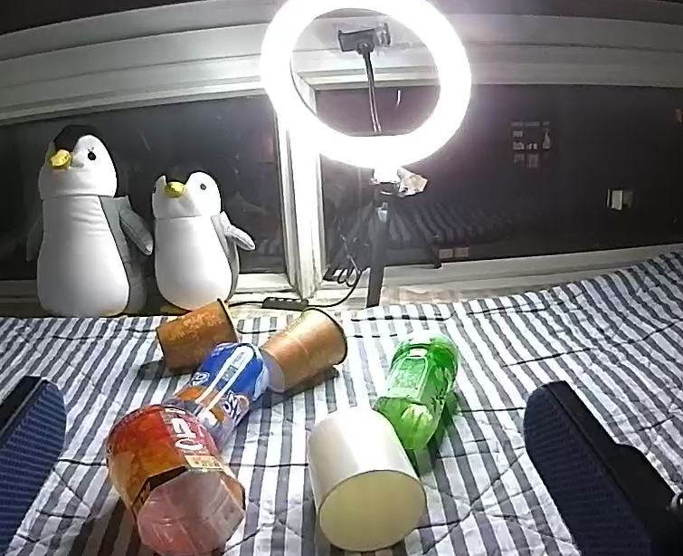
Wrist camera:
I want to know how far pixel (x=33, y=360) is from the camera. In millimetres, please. About 627 millimetres from the camera.
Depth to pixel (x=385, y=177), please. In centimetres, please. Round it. About 76 centimetres from the camera.
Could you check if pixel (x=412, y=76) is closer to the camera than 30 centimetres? No.
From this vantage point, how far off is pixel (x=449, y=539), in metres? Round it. 0.37 metres, roughly.
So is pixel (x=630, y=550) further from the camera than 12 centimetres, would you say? No.
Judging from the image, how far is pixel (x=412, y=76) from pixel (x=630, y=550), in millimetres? Around 752 millimetres.
